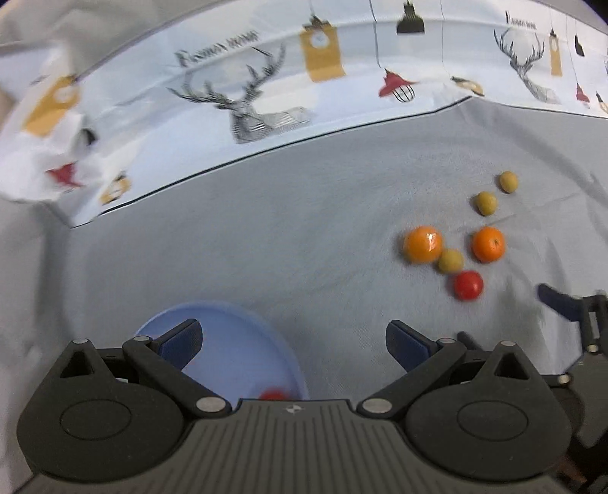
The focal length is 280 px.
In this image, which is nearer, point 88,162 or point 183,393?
point 183,393

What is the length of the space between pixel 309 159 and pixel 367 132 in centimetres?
8.8

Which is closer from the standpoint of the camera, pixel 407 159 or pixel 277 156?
pixel 407 159

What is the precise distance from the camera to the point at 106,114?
0.341m

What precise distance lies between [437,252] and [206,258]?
0.758 feet

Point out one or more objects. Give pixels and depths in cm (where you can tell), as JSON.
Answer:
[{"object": "blue plate", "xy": [228, 315], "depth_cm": 23.6}, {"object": "red tomato", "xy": [468, 285], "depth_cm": 22.1}, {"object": "red fruit", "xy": [273, 395]}]

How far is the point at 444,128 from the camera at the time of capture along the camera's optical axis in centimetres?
32.0

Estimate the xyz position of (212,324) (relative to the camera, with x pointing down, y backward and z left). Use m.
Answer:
(0.063, -0.240, 0.075)

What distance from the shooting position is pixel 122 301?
0.279 meters

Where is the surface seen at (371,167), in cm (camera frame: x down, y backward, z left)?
(-10.1, -31.1, -8.6)

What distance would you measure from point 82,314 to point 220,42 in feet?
1.369

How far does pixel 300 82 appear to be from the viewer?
386mm

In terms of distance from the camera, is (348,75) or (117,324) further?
(348,75)

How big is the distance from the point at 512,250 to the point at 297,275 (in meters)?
0.233

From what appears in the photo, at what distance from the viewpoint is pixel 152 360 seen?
0.074 meters

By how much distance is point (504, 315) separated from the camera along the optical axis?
213mm

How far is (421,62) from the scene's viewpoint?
36.7 centimetres

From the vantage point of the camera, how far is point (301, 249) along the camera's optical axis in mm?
279
